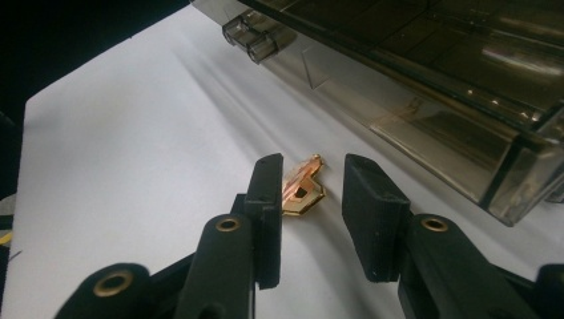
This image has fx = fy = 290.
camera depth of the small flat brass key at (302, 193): 135 millimetres
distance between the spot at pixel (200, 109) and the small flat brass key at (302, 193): 111 millimetres
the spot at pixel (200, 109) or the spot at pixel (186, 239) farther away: the spot at pixel (200, 109)
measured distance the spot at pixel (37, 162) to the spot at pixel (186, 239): 169 millimetres
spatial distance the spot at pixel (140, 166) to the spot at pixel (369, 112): 153 millimetres
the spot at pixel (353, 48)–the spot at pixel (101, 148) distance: 203 millimetres
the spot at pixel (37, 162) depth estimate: 225 millimetres
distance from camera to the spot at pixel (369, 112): 98 millimetres
